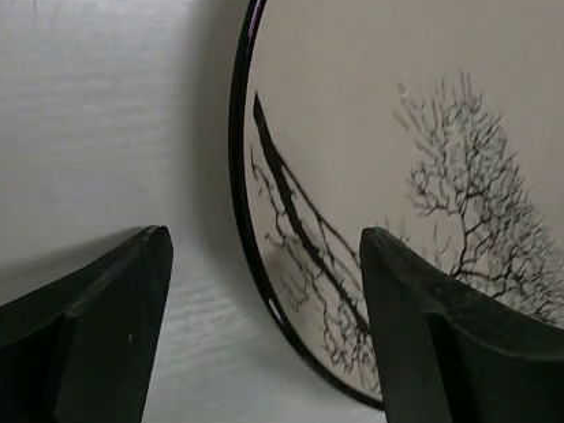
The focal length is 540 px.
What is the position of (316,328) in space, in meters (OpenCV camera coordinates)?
(0.010, 0.035, 0.166)

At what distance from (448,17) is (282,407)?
0.475 feet

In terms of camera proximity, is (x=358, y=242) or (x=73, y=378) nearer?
(x=73, y=378)

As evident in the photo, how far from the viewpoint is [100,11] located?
130mm

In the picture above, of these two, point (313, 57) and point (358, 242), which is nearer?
point (313, 57)

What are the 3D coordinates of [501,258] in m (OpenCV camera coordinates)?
(0.089, 0.019, 0.218)

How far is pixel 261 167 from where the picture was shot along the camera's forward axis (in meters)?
0.146

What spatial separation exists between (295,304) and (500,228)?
10.2 centimetres

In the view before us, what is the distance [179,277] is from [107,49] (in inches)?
2.59

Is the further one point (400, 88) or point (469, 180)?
point (469, 180)

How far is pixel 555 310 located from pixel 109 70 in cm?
20.4

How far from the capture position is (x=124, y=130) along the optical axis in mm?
139

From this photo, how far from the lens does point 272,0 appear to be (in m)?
0.135

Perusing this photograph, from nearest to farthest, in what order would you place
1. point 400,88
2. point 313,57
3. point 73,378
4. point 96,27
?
1. point 73,378
2. point 96,27
3. point 313,57
4. point 400,88

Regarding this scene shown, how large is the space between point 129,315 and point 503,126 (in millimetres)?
158

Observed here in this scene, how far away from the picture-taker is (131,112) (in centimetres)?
13.9

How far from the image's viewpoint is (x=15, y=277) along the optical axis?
133 millimetres

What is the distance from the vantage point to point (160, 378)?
0.159 metres

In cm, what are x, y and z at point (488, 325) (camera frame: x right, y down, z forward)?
(3.0, 1.7, 7.9)

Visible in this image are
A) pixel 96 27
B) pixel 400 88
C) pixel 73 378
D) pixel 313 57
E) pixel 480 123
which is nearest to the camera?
pixel 73 378

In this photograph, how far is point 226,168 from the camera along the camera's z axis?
0.510 ft

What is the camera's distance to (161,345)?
0.516ft

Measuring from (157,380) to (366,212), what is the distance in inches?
3.28
